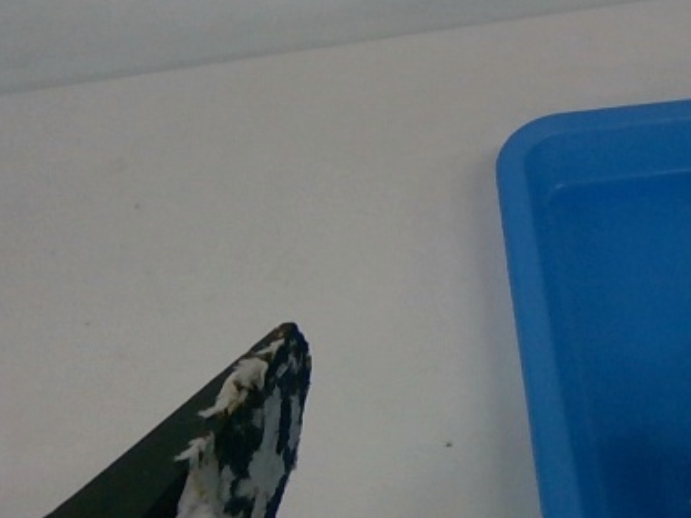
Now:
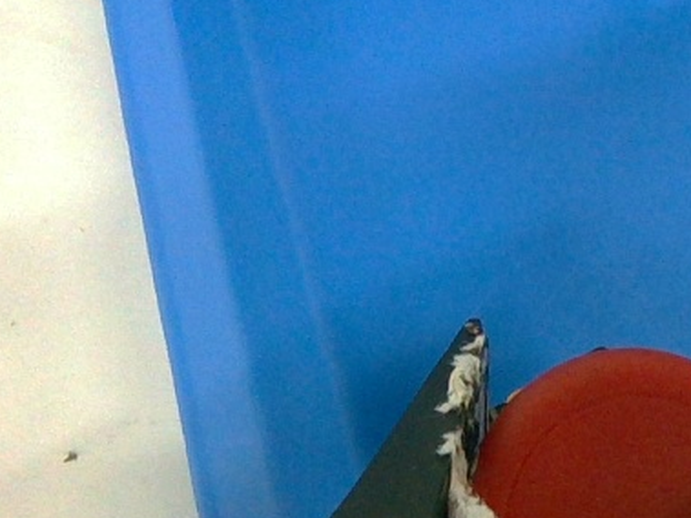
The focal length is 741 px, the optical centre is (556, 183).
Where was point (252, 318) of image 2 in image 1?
[563, 379]
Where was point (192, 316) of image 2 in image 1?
[539, 370]
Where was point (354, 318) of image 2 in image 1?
[604, 399]
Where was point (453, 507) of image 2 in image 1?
on the gripper
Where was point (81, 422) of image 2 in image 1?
[457, 428]
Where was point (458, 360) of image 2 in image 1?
on the gripper
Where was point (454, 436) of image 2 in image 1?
on the gripper
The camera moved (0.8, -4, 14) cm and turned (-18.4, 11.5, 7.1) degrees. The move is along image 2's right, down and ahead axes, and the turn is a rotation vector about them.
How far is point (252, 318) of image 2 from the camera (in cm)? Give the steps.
Match in image 1: (563, 379)
Lens distortion: small
With the camera's turn undone = (563, 379) rotated by (18.4, -11.5, -7.1) degrees = (423, 144)
Shift in y = 144 - 318 = -174 px
Pixels from centre = 144 - 183 = -39 px
Depth = (focal length * move down - pixels from centre * move ahead) / shift = (741 * (-4) - (-39) * 14) / (-174) = (-2964 - (-546)) / (-174) = -2418 / (-174) = 13.9 cm
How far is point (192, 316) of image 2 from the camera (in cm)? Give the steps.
Match in image 1: (539, 370)
Lens distortion: small
With the camera's turn undone = (539, 370) rotated by (18.4, -11.5, -7.1) degrees = (398, 139)
Shift in x = 398 - 192 = 206 px
Pixels from centre = 398 - 556 = -158 px
Depth = (focal length * move right - pixels from centre * move ahead) / shift = (741 * 0.8 - (-158) * 14) / 206 = (592.8 - (-2212)) / 206 = 2804.8 / 206 = 13.6 cm
